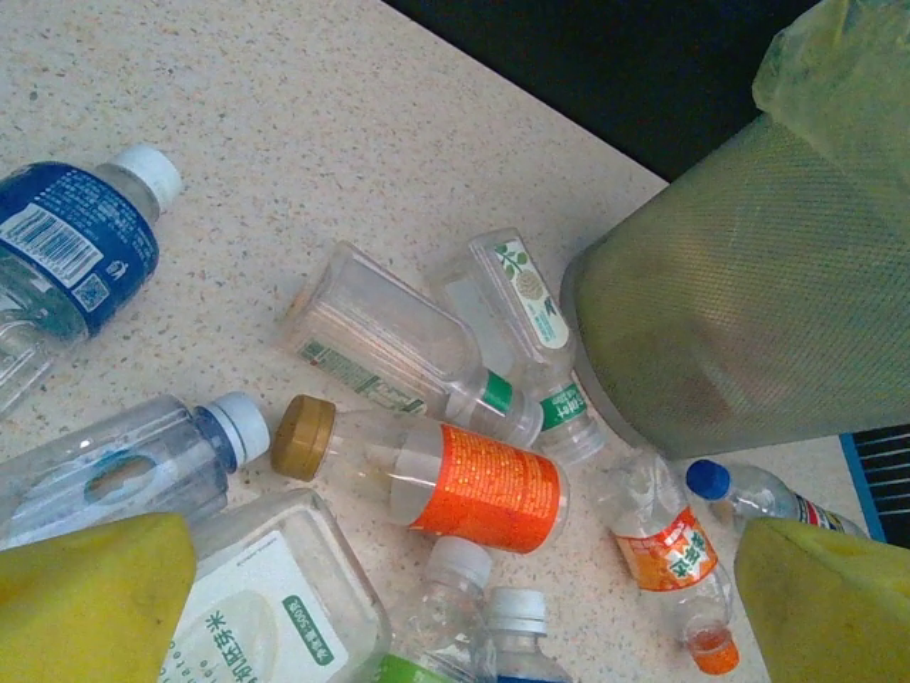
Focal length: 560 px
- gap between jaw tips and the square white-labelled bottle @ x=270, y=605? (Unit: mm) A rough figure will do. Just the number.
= 153
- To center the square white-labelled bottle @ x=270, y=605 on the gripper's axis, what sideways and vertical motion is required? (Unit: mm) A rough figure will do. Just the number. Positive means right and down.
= (-73, 113)
